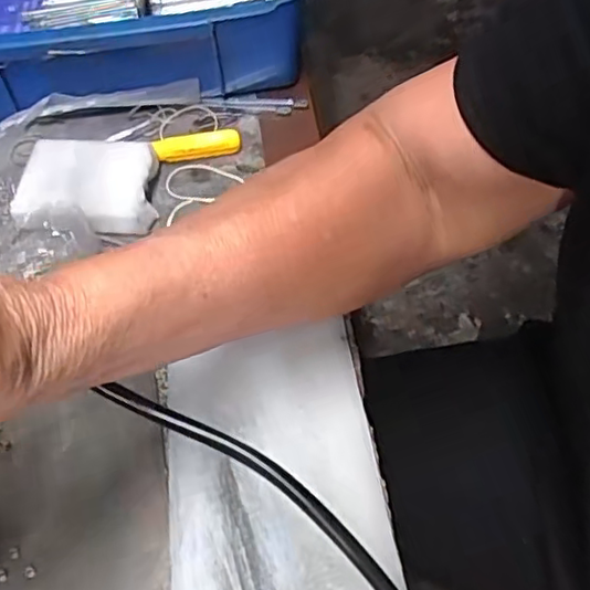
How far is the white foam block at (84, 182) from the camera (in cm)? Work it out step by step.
Endpoints: (10, 211), (158, 214)
True span ~ 9.4 cm
Span in the image = sqrt((158 - 10)**2 + (214 - 211)**2) = 148 px
Focal length ~ 690 px
Depth = focal length * true span / span in the image = 690 * 9.4 / 148 = 43.8 cm
